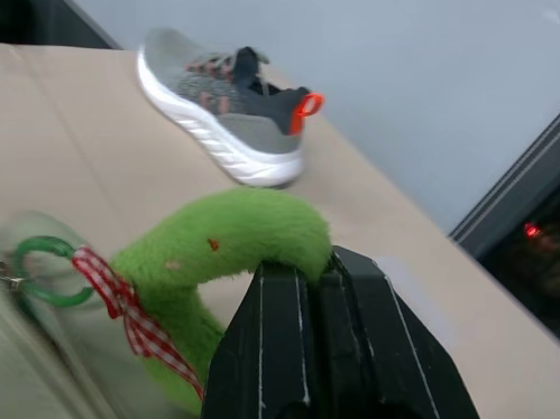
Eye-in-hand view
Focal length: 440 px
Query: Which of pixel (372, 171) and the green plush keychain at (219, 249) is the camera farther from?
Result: pixel (372, 171)
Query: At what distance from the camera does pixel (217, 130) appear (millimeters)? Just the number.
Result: 481
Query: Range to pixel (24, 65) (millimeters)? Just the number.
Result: 494
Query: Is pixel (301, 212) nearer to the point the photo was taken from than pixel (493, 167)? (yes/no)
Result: Yes
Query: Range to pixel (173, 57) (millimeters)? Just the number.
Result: 552
